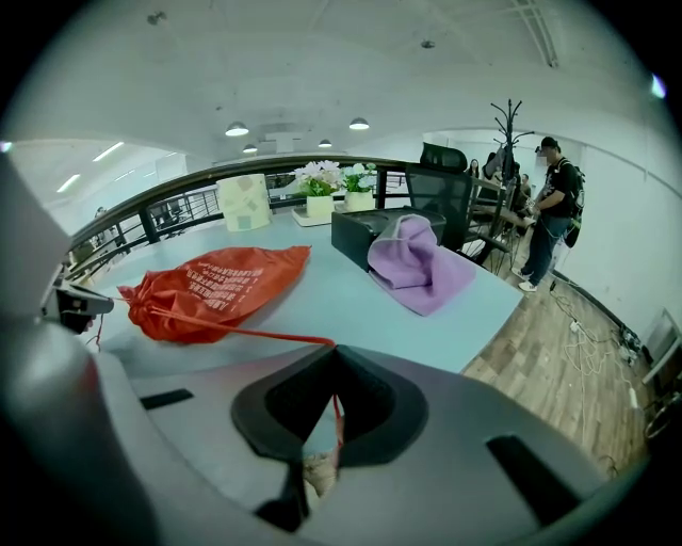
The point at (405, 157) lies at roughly 390.0 centimeters from the camera.
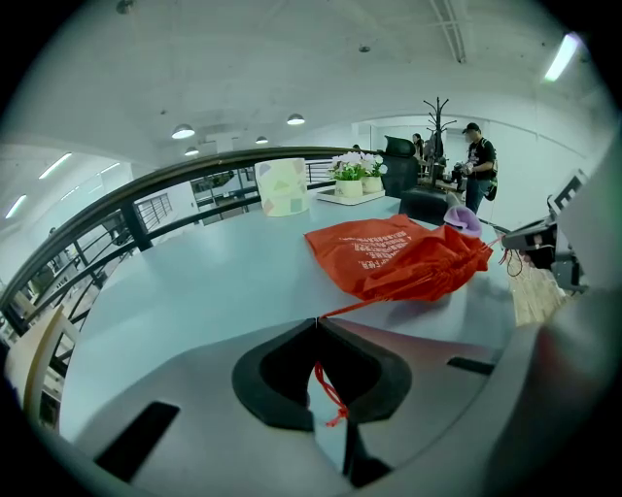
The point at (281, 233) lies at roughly 37.2 centimeters from the camera.
